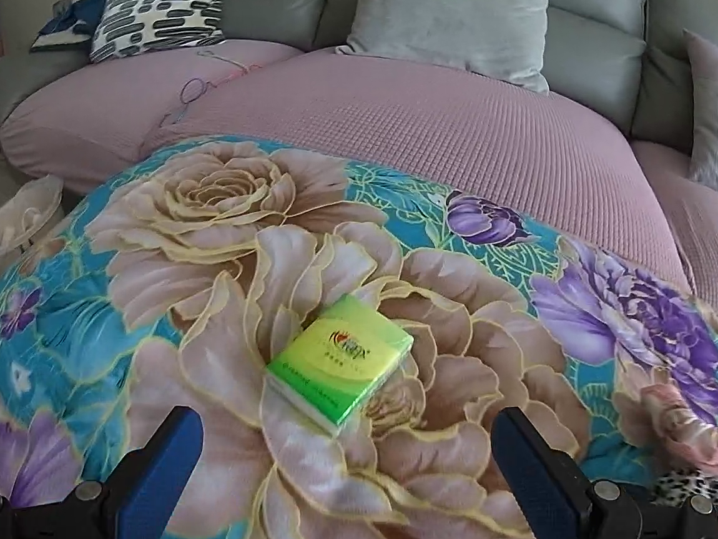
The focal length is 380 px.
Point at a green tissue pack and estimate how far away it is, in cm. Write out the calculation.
Pixel: (339, 360)
Edge pixels: (308, 326), (377, 389)
Apparent span = sqrt((377 - 308)^2 + (389 - 326)^2) = 93 px
Actual span: about 4.8 cm
Distance from the camera = focal length * actual span / apparent span = 380 * 4.8 / 93 = 19.6 cm
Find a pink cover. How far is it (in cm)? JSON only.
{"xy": [408, 126], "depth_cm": 41.4}
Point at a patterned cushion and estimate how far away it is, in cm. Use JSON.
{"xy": [162, 11], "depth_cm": 69.3}
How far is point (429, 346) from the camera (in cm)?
22.1
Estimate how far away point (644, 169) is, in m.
0.537
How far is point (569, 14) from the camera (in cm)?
55.7
